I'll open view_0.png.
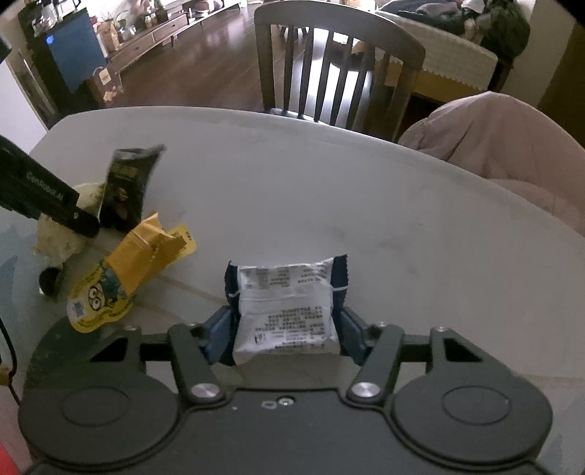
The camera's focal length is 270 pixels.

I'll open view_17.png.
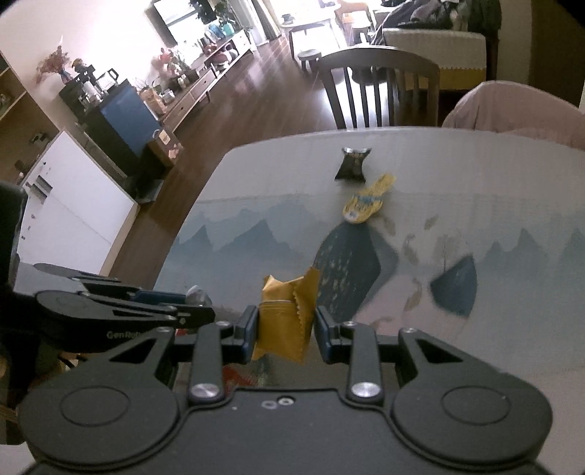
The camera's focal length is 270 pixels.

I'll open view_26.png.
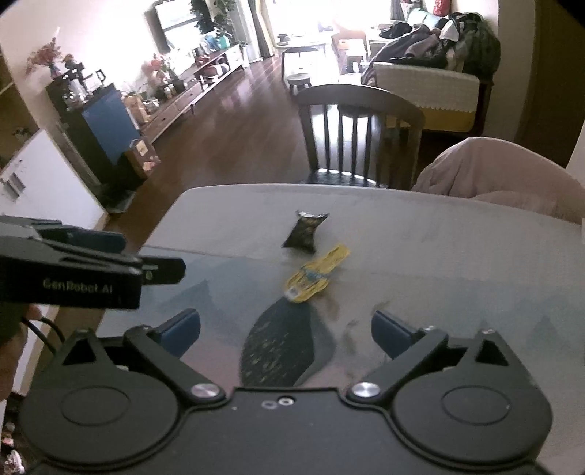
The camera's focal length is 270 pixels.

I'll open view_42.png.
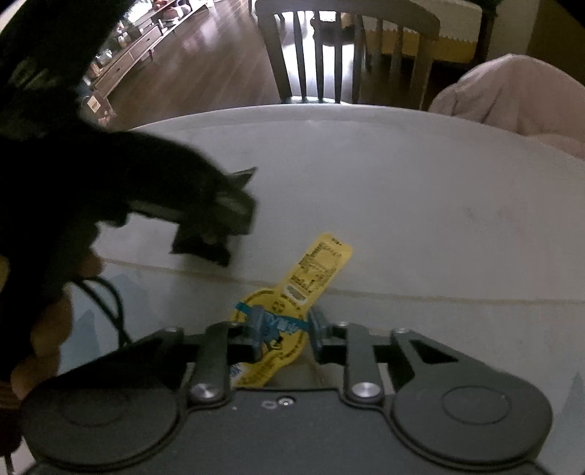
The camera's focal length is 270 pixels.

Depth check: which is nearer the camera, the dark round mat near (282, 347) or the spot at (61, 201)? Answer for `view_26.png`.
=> The dark round mat near (282, 347)
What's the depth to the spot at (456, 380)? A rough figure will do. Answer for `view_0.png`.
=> Approx. 2 inches
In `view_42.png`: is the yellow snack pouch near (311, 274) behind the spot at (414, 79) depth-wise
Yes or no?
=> No
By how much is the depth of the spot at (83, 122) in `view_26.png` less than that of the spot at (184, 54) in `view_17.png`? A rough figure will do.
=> 45 inches
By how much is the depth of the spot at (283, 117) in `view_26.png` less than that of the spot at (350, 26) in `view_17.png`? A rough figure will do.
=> 18 inches
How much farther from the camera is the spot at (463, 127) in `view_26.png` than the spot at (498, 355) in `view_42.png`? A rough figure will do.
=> 51 inches
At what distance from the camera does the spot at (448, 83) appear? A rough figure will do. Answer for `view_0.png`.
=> Approx. 45 inches
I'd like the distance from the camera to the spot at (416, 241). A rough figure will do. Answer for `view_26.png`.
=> Approx. 17 inches
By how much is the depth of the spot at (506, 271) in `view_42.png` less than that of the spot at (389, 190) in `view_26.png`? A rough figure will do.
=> 13 inches
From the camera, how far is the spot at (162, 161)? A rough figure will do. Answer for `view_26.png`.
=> Approx. 90 inches
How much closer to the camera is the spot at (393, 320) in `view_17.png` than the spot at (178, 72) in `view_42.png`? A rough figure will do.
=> 60 inches
